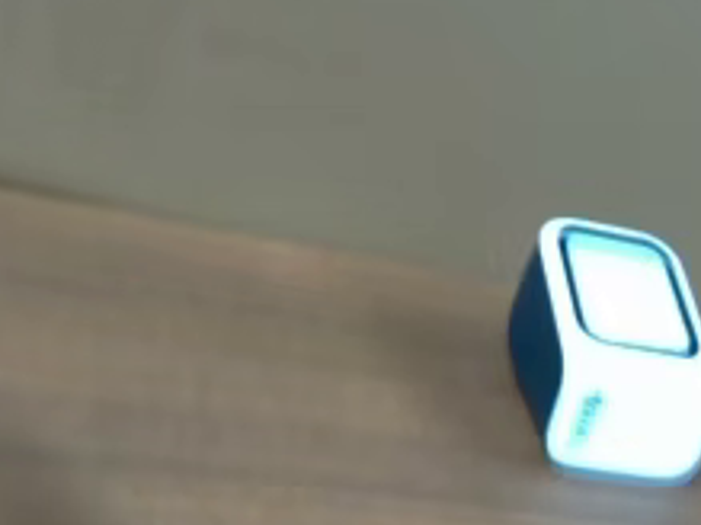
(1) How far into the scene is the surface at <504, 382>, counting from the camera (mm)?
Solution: 595 mm
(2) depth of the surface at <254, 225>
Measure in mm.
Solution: 676 mm
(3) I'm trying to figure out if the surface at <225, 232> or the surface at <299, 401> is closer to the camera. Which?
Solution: the surface at <299, 401>
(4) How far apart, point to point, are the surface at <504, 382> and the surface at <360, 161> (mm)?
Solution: 168 mm
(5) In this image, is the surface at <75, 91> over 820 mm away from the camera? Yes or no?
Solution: no
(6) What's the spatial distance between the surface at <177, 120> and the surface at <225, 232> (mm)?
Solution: 80 mm
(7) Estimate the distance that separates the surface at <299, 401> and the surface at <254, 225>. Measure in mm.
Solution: 177 mm
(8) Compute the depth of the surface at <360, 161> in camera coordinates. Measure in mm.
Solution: 659 mm
